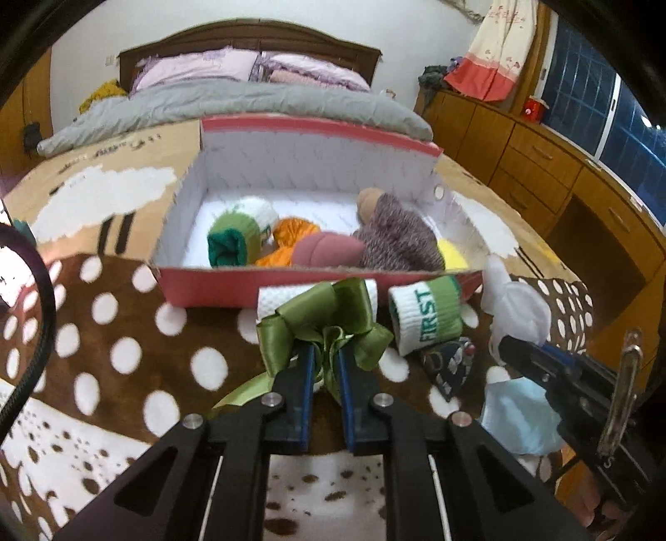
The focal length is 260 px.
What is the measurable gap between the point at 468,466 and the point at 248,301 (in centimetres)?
16.5

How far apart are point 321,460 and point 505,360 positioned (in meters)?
0.125

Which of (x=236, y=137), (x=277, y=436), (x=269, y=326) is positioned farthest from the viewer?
(x=236, y=137)

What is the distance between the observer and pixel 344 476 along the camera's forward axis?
118 millimetres

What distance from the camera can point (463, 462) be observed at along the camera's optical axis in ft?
0.152

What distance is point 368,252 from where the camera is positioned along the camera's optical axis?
19.4 cm

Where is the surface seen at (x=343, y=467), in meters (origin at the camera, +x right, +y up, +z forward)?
(0.013, -0.109, 0.123)

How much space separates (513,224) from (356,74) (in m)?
1.492

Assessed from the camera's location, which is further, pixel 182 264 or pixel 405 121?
pixel 405 121

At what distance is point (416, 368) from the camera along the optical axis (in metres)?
0.176

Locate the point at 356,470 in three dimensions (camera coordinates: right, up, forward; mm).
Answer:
(21, -112, 123)

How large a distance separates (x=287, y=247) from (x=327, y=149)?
133mm

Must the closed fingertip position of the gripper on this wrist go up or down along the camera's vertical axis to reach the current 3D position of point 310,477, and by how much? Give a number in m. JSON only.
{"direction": "down", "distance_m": 0.075}

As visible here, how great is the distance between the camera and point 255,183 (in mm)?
275

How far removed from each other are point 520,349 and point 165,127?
920 mm

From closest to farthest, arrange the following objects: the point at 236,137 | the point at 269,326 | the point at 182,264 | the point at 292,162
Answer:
the point at 269,326 → the point at 182,264 → the point at 236,137 → the point at 292,162

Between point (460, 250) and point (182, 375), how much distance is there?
280 millimetres

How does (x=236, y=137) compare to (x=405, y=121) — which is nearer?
(x=236, y=137)

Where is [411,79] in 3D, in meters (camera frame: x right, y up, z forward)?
(0.787, 1.797, 1.587)

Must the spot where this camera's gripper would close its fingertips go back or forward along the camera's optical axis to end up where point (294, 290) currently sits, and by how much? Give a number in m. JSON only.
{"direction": "forward", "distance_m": 0.026}

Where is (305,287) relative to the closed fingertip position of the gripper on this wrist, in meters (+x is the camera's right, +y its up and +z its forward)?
(-0.010, 0.033, 0.028)

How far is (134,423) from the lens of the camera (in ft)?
0.360

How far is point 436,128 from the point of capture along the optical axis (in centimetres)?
158.6

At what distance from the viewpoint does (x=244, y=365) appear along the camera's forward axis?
0.159 meters

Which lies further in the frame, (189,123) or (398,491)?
(189,123)

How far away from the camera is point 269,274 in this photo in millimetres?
153

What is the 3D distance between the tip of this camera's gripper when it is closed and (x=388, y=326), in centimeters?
8.6
